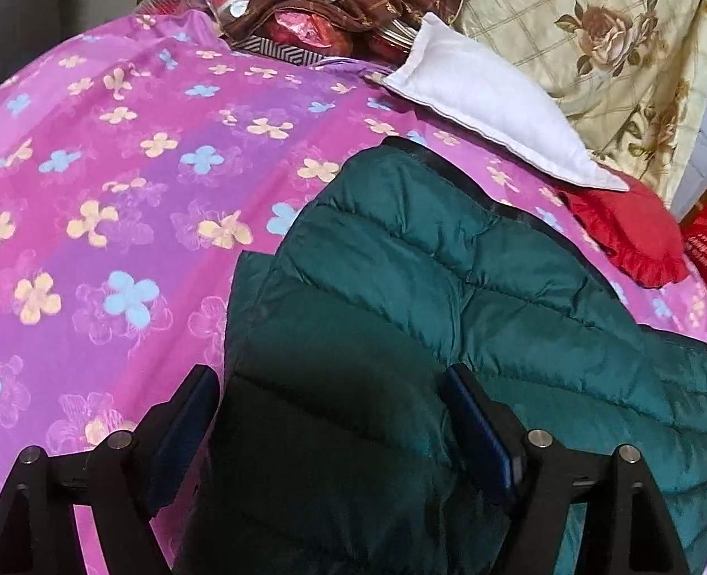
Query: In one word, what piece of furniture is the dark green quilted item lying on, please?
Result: Bed
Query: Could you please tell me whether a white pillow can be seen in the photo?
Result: Yes, a white pillow can be seen.
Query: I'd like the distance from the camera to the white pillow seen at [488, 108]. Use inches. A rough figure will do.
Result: 17in.
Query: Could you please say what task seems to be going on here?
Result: Folding or handling a quilted item
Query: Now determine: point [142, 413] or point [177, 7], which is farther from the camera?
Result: Point [177, 7].
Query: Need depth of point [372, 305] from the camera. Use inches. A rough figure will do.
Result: 5in.
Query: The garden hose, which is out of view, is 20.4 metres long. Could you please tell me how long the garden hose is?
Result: The garden hose is 20.4 metres long.
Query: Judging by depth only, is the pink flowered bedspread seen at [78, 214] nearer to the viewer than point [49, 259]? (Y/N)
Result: N.
